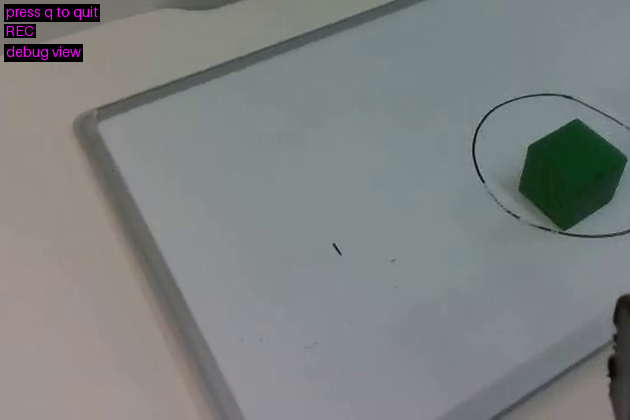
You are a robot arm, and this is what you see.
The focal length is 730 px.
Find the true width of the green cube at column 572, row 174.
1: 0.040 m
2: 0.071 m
2

